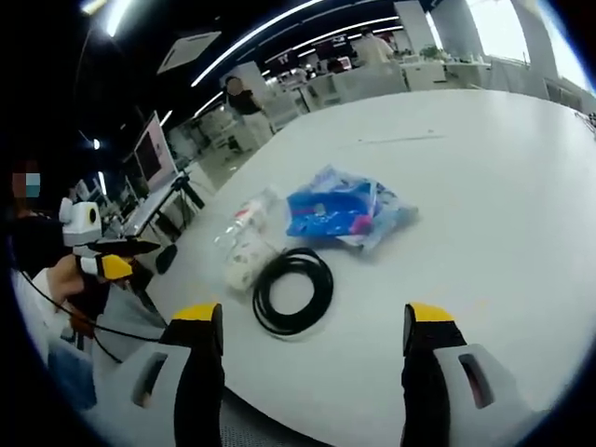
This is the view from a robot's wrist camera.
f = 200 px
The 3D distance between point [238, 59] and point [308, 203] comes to 232 inches.
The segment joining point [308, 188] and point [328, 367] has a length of 12 inches.
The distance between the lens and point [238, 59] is 150 inches.
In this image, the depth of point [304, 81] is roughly 117 inches.
